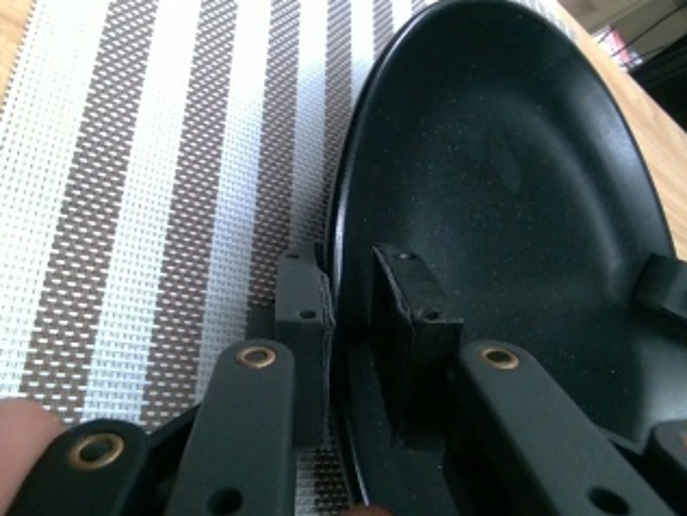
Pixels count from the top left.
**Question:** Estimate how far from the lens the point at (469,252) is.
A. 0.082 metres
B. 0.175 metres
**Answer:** B

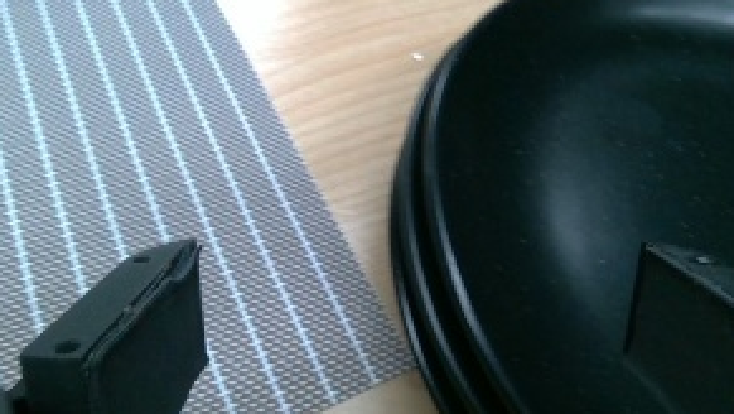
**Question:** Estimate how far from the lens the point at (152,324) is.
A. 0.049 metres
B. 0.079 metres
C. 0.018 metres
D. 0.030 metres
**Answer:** B

